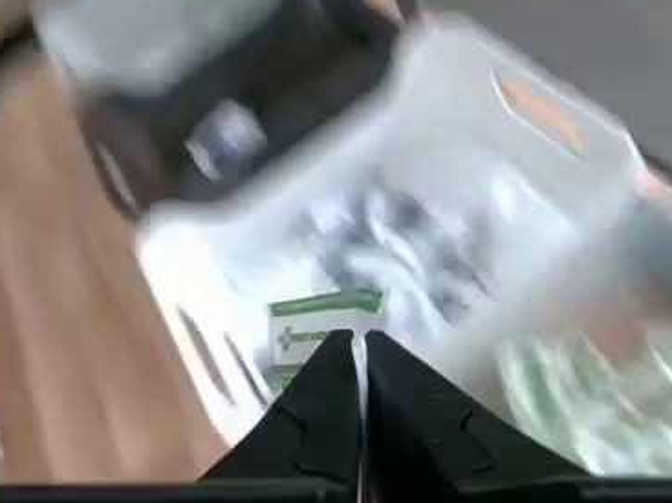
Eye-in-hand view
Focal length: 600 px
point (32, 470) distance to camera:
339mm.
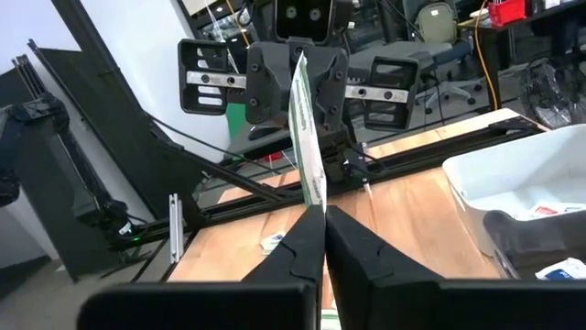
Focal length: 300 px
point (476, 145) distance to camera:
581mm.
